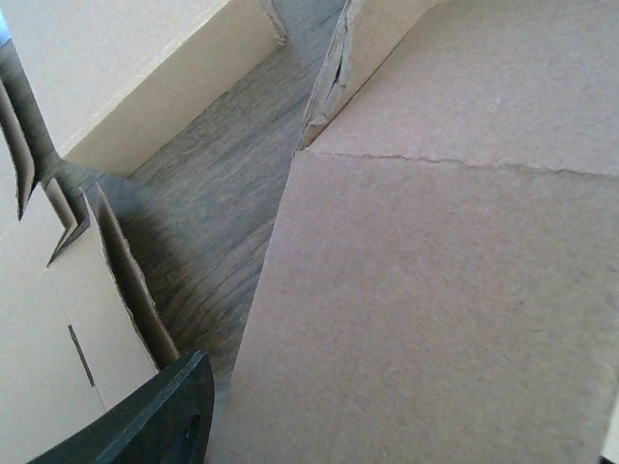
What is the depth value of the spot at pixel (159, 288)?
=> Approximately 30.5 centimetres.
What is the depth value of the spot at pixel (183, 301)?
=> Approximately 29.6 centimetres.
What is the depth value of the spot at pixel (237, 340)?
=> Approximately 27.6 centimetres.
